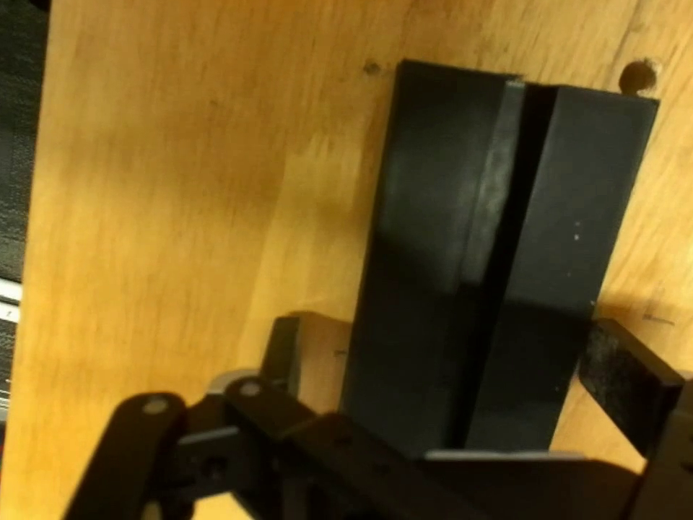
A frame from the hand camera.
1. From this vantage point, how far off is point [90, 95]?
14.2 cm.
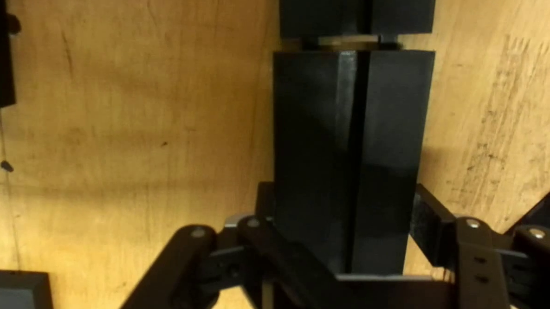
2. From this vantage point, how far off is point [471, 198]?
18.3 cm.
